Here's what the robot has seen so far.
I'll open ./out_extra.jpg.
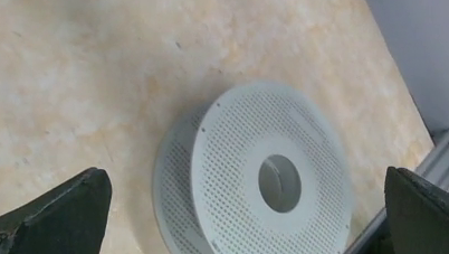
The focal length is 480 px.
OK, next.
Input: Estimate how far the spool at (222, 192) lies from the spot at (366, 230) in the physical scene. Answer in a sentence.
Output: As the crow flies, the spot at (366, 230) to the spool at (222, 192) is 11.1 in.
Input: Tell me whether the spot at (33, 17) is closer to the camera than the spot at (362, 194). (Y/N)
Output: Y
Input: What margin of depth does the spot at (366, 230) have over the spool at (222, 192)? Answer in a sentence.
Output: Compared with the spool at (222, 192), the spot at (366, 230) is farther from the lens by 7.9 in.
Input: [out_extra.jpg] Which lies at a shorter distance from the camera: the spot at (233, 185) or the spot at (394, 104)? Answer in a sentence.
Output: Between the spot at (233, 185) and the spot at (394, 104), the one closer to the camera is the spot at (233, 185).
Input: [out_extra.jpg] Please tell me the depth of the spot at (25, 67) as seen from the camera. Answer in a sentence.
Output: From where the picture was taken, the spot at (25, 67) is about 15.8 in away.
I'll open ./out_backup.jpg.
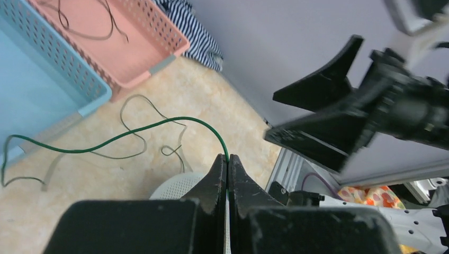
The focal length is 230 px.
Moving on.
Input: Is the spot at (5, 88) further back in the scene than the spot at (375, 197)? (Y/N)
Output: N
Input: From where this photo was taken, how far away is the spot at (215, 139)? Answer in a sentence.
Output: The depth of the spot at (215, 139) is 22.5 in.
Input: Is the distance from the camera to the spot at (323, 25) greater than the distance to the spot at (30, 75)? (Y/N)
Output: Y
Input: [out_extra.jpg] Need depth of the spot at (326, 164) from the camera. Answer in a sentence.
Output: The spot at (326, 164) sits 19.5 in from the camera.
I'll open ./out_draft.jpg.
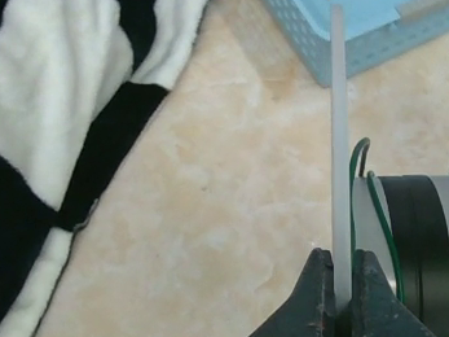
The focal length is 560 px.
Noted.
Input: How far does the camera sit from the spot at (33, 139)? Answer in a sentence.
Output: In this image, the depth of the spot at (33, 139) is roughly 16.1 in.
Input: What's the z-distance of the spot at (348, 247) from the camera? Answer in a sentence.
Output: Measured from the camera, the spot at (348, 247) is 4.5 in away.
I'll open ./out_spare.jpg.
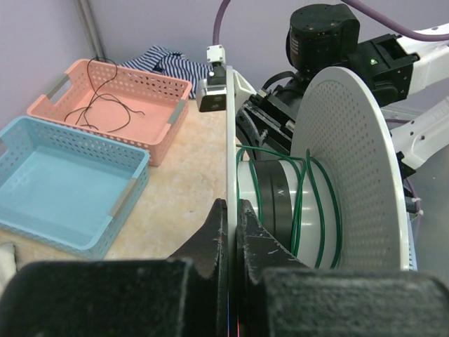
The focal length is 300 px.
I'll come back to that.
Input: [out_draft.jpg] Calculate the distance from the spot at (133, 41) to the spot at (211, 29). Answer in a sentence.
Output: Measured point to point, the spot at (133, 41) and the spot at (211, 29) are 3.1 in apart.
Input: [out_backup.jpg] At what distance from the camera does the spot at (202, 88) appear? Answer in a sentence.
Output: The spot at (202, 88) has a depth from the camera of 23.9 in.
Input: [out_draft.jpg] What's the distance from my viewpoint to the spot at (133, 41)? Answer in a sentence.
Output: Looking through the camera, the spot at (133, 41) is about 19.0 in away.
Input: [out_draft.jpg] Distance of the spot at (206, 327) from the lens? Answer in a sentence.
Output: Along the camera's viewing axis, the spot at (206, 327) is 16.4 in out.
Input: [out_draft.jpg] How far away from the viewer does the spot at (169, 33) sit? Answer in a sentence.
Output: The camera is separated from the spot at (169, 33) by 20.4 in.
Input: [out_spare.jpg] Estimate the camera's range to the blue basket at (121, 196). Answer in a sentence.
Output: The camera is separated from the blue basket at (121, 196) by 20.3 in.
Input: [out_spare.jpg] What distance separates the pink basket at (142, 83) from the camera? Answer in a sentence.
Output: The camera sees the pink basket at (142, 83) at a depth of 29.4 in.
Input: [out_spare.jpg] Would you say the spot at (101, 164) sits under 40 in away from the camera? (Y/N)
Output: Y
